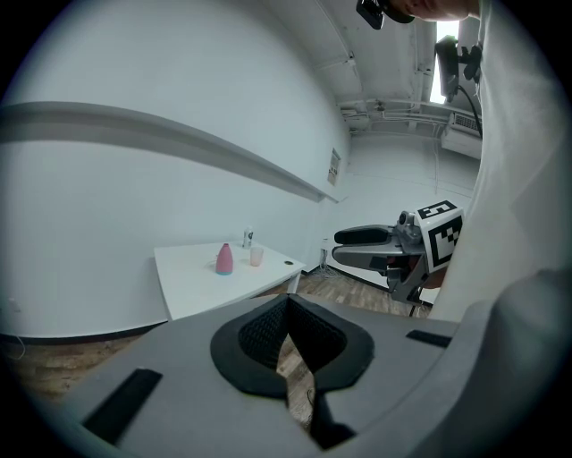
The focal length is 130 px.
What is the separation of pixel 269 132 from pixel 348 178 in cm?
218.5

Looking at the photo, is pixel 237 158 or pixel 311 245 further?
pixel 311 245

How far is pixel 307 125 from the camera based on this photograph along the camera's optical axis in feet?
4.234

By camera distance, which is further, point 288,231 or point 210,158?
point 288,231

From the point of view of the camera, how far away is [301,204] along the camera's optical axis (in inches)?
72.33

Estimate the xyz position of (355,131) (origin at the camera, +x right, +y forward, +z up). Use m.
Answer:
(1.373, 2.296, 2.041)

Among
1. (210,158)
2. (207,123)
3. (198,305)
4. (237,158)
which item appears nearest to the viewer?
(198,305)

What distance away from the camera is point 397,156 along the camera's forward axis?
2.032 meters

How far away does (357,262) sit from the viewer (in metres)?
0.186

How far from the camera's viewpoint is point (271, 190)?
133.7 centimetres

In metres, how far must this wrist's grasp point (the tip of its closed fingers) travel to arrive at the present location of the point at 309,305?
0.024

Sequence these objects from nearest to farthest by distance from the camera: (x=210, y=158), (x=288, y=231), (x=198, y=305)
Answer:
(x=198, y=305), (x=210, y=158), (x=288, y=231)

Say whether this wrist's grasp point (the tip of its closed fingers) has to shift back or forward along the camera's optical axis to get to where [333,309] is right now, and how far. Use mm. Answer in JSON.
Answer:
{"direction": "back", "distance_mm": 31}

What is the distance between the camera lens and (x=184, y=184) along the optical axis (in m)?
0.719

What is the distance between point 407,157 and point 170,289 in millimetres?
3504

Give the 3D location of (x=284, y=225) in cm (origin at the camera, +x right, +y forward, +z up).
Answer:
(-6.2, 165.4, 3.0)

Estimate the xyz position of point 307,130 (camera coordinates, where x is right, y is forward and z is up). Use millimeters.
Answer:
(193, 1308, 1102)

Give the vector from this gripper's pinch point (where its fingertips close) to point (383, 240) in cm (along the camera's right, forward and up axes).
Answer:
(16.3, 10.6, 3.2)

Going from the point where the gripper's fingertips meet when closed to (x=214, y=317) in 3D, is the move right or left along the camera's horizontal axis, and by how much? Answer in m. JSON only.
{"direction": "left", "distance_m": 0.054}

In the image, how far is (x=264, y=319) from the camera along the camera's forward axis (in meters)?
0.075

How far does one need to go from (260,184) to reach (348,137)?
7.724 ft

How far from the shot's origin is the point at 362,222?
7.990 feet

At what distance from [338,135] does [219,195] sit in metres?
2.168

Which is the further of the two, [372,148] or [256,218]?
[372,148]

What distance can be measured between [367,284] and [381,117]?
10.649ft

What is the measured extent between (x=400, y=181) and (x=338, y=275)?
2262 mm

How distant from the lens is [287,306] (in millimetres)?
98
